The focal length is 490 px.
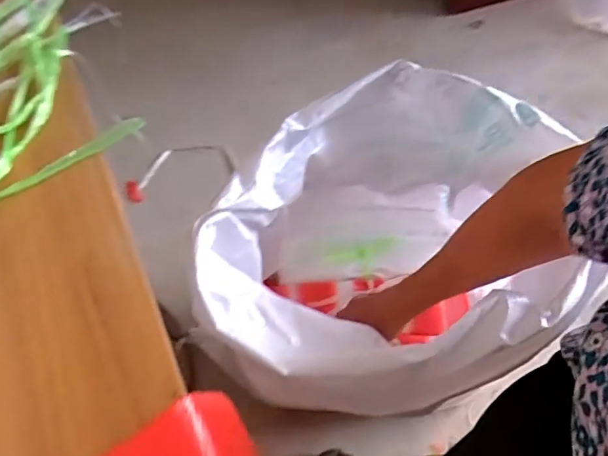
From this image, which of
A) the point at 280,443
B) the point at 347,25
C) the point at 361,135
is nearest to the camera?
the point at 361,135

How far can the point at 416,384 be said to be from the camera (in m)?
0.439

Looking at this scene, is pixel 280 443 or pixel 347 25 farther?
pixel 347 25

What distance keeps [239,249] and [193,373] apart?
1.015 feet

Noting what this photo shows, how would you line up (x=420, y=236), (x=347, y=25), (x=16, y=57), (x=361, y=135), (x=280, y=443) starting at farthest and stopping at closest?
(x=347, y=25)
(x=420, y=236)
(x=280, y=443)
(x=361, y=135)
(x=16, y=57)

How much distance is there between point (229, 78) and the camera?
101.9 centimetres

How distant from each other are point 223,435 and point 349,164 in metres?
0.357

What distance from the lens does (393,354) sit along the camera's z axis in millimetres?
417

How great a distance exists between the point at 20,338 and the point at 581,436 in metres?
0.367

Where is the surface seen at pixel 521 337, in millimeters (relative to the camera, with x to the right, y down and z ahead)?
(183, 93, 428)

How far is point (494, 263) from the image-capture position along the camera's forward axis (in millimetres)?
495

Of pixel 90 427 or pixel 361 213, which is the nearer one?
pixel 90 427

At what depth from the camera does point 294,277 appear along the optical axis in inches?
31.16

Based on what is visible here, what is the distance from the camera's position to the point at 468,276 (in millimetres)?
514

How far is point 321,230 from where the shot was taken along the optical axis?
759 millimetres

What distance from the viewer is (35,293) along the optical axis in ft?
1.136

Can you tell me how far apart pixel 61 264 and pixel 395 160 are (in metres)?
0.396

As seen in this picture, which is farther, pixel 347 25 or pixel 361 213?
pixel 347 25

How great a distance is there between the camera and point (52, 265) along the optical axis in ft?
1.176

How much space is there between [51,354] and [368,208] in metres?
0.524

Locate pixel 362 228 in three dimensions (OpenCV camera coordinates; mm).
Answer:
(90, 3, 782)

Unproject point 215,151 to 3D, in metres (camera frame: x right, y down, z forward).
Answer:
(-0.172, -0.148, 0.950)

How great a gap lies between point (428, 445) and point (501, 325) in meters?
0.356
